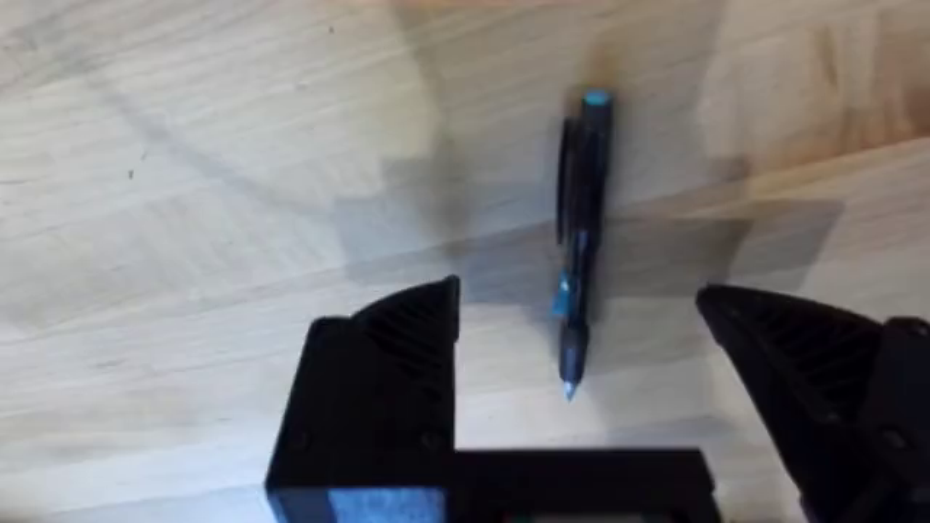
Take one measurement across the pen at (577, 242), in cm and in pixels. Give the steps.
Real size ≈ 1.6 cm
Endpoints: (556, 241), (598, 244)
Size in pixels = √((598 - 556)² + (244 - 241)²) = 42 px
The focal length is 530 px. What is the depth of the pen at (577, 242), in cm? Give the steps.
Distance from the camera = focal length × real size / size in pixels = 530 × 1.6 / 42 = 20.2 cm
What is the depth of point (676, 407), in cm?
26.0
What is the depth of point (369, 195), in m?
0.20
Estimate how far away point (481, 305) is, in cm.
22.4
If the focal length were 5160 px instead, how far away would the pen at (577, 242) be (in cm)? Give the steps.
Distance from the camera = focal length × real size / size in pixels = 5160 × 1.6 / 42 = 196.6 cm
